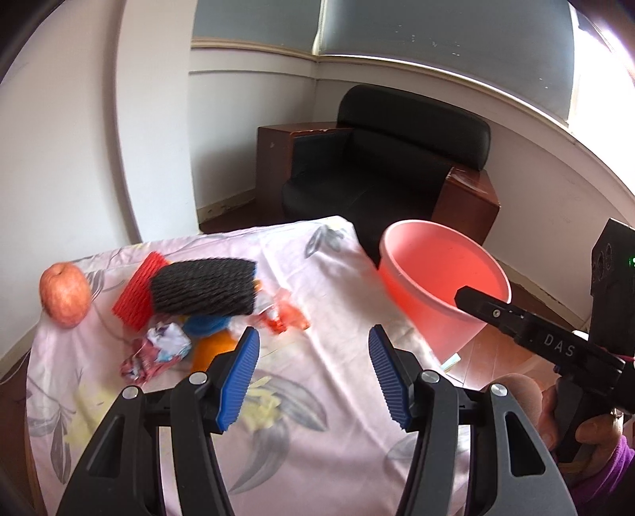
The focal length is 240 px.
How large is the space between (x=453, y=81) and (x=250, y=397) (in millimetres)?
1439

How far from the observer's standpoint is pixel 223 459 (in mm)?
142

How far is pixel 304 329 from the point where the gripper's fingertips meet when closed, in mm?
107

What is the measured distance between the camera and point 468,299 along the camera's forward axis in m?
0.151

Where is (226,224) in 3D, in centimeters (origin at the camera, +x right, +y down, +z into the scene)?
(-48.0, -24.4, 123.6)

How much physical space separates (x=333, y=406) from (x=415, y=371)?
14.5 cm

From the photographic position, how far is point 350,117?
1095 millimetres

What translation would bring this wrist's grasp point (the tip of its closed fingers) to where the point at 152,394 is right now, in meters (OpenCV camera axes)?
(-0.059, 0.011, -0.065)

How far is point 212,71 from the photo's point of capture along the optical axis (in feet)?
2.567

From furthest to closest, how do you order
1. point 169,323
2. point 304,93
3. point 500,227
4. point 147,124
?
point 304,93 → point 500,227 → point 147,124 → point 169,323

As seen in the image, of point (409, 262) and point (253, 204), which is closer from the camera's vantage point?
point (409, 262)

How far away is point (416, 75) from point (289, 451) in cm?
150.4

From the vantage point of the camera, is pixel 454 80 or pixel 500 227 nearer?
pixel 454 80

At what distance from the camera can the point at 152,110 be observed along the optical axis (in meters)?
0.550

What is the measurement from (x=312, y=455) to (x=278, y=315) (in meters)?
0.135

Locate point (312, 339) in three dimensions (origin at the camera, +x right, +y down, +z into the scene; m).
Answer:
(-0.003, 0.073, 0.247)

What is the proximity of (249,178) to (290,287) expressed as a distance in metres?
1.287

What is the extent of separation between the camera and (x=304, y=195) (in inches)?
33.71

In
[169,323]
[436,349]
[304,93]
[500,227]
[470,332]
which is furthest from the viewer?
[304,93]

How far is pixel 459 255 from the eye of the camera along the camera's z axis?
399 millimetres

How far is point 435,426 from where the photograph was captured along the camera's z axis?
51 mm

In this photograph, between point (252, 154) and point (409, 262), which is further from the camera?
point (252, 154)

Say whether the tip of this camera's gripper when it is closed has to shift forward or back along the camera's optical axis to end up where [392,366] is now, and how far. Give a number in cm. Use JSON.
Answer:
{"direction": "back", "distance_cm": 4.7}

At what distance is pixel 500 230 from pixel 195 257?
58.23 inches

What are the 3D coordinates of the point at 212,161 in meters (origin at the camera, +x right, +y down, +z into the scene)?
(-0.544, -0.567, 1.116)

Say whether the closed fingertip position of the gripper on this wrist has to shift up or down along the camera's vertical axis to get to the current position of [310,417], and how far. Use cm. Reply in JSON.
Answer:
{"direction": "down", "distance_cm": 9.3}

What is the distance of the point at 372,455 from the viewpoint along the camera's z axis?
0.509ft
